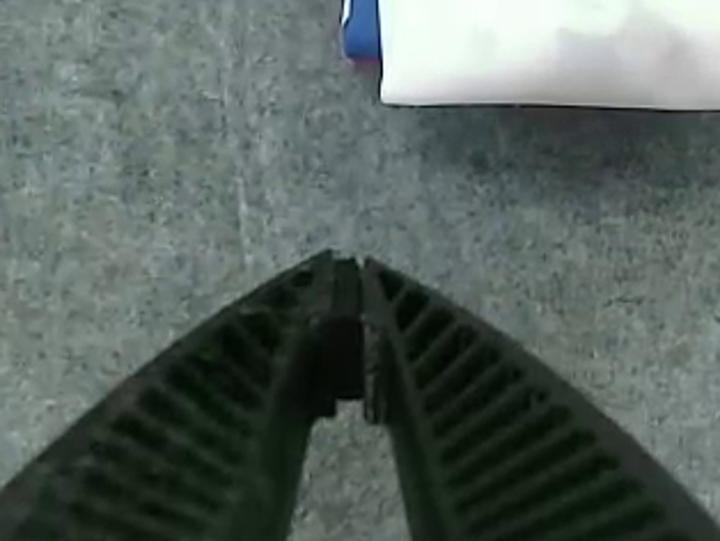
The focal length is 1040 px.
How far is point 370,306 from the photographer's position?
0.425 ft

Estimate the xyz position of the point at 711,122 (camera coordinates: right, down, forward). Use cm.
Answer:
(11.4, -4.7, 32.9)

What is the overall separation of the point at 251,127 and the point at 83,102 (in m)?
0.045

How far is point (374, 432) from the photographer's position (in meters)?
0.298

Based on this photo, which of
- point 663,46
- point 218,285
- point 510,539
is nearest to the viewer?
point 510,539

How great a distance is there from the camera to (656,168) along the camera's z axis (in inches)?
12.74

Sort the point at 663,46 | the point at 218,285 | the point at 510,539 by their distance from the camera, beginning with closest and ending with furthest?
1. the point at 510,539
2. the point at 663,46
3. the point at 218,285

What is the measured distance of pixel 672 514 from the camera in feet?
0.304

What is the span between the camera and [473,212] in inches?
12.10

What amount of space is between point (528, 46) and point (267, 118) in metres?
0.079

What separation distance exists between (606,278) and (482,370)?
212 mm

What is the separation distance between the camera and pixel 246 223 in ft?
0.950

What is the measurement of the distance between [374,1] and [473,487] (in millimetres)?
192

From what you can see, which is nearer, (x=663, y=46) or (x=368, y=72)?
(x=663, y=46)

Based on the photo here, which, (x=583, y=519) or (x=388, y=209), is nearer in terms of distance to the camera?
(x=583, y=519)

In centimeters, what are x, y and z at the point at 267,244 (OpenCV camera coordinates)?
(-2.6, -0.7, 29.1)

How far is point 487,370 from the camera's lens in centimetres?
11.4

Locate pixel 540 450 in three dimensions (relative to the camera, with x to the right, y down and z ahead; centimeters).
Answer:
(1.7, 1.7, 10.2)

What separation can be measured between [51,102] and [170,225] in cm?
4.5

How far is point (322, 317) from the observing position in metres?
0.126

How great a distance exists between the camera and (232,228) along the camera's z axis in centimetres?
28.9

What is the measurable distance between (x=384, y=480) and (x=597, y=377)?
0.072 metres
